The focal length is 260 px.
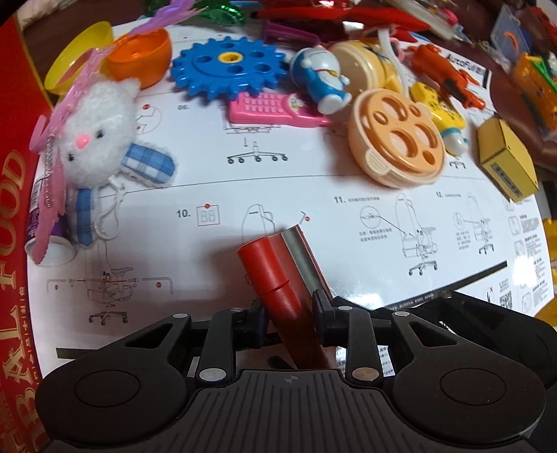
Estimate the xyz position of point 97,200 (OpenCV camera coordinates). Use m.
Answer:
(-0.153, -0.030, 0.165)

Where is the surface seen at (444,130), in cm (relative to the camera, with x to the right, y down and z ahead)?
(20.4, -14.1, 27.7)

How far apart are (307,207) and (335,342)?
0.136 metres

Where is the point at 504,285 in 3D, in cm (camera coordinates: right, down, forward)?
(30.6, 6.7, 27.1)

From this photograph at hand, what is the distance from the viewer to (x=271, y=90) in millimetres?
232

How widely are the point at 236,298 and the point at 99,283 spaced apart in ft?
0.373

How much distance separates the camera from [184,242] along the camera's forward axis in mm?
188

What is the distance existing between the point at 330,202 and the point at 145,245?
0.159 metres

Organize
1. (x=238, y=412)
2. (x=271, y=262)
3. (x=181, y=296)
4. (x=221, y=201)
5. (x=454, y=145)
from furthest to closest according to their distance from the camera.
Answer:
(x=454, y=145), (x=221, y=201), (x=181, y=296), (x=271, y=262), (x=238, y=412)

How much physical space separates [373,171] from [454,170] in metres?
0.178

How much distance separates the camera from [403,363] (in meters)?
0.073

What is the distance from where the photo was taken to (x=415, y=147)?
0.209 meters

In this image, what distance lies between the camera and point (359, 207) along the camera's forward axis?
232 mm

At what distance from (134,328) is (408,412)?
18.9cm

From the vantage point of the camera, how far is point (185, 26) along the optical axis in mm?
241

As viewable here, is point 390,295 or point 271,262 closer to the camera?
point 271,262

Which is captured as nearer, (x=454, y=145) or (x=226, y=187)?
(x=226, y=187)

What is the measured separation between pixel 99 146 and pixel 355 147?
211 mm

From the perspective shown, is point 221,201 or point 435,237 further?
point 435,237

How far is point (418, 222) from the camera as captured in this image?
248mm

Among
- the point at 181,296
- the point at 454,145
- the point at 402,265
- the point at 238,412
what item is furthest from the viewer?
the point at 454,145

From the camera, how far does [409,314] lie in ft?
0.310

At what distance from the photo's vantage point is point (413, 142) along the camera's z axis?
21.0 cm
